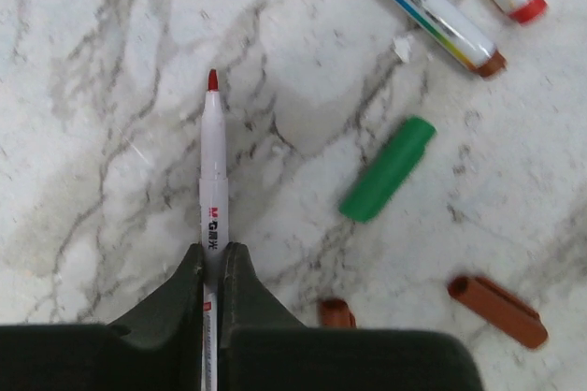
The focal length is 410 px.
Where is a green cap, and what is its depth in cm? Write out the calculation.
Position in the image: (392, 166)
Opposite edges: (351, 218), (426, 122)
Span in pixels = sqrt((426 - 351)**2 + (218 - 122)**2) = 122 px
Real span ~ 4.1 cm
Distance = focal length * real span / span in pixels = 410 * 4.1 / 122 = 13.8 cm
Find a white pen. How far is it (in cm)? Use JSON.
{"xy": [212, 183], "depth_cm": 13.8}
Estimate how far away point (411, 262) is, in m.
0.159
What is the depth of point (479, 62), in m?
0.133
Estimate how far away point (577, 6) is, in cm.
13.9
